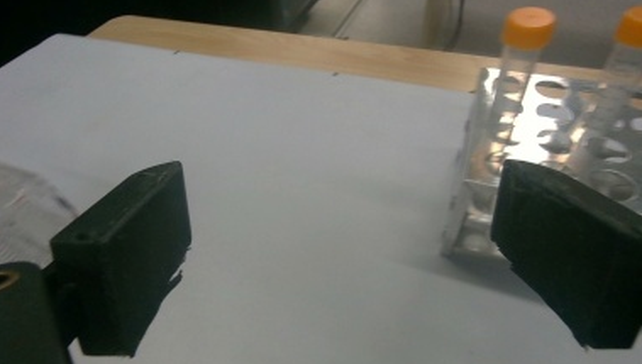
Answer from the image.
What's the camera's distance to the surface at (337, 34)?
Approx. 178.3 cm.
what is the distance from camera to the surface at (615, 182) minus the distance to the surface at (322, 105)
Approx. -17.1 cm.
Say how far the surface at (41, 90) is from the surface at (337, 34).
Approx. 156.5 cm.
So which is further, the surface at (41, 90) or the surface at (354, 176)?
The surface at (41, 90).
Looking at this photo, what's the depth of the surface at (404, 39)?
Approx. 172.2 cm.
